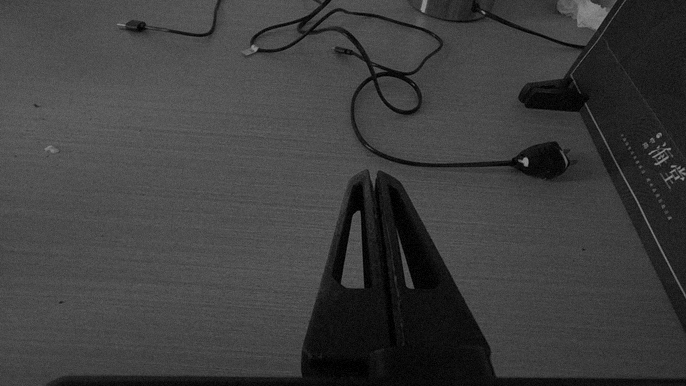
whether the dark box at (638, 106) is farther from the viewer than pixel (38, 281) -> yes
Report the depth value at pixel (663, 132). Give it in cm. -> approx. 25.5 centimeters
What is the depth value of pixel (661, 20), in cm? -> approx. 26.2 centimeters
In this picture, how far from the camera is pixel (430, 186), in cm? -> approx. 29.0 centimeters
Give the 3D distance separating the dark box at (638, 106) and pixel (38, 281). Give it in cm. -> approx. 46.4 centimeters
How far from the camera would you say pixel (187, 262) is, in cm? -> approx. 24.2 centimeters
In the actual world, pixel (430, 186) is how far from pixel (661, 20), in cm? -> approx. 21.2 centimeters
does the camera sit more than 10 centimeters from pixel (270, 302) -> yes
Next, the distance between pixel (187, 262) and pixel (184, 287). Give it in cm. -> approx. 1.7 centimeters
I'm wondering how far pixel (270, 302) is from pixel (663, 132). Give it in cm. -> approx. 31.0 centimeters
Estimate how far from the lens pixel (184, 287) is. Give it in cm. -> approx. 23.2 centimeters
